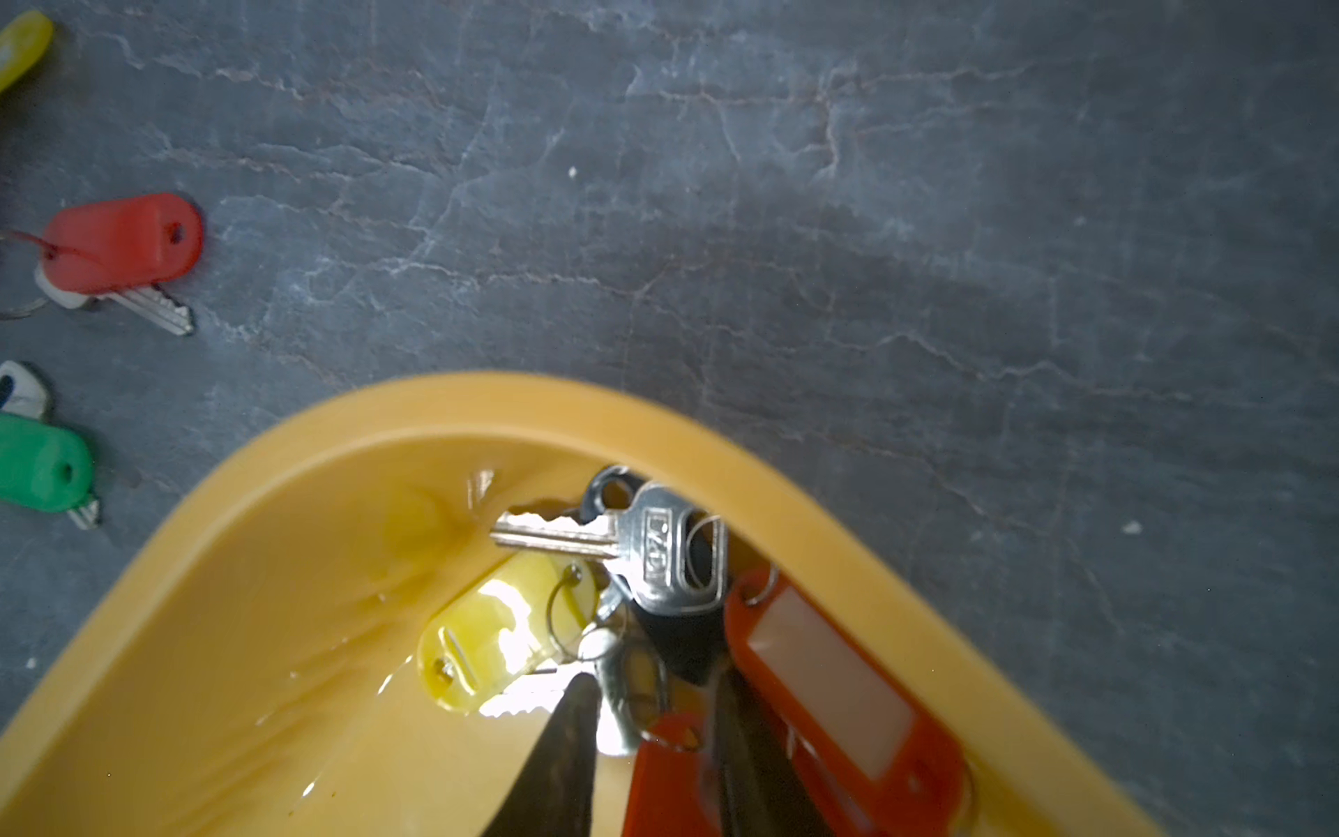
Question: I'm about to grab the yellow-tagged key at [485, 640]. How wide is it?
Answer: 0.021 metres

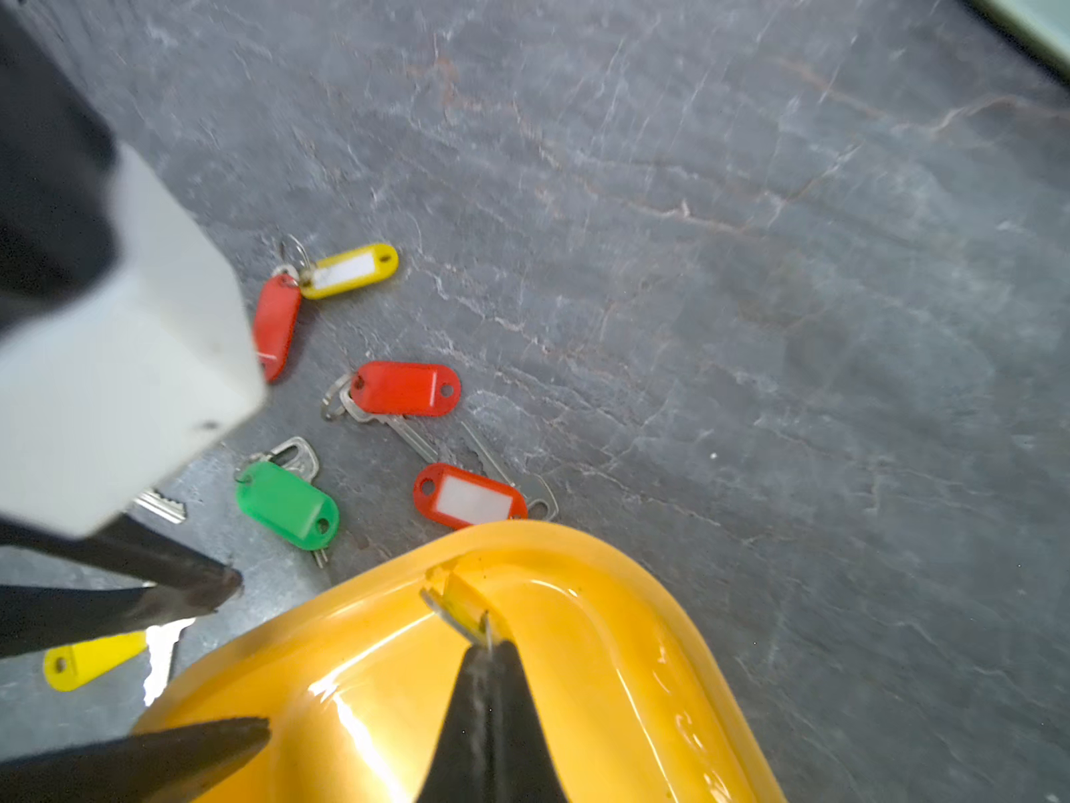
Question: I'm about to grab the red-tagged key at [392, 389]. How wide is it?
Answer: 0.021 metres

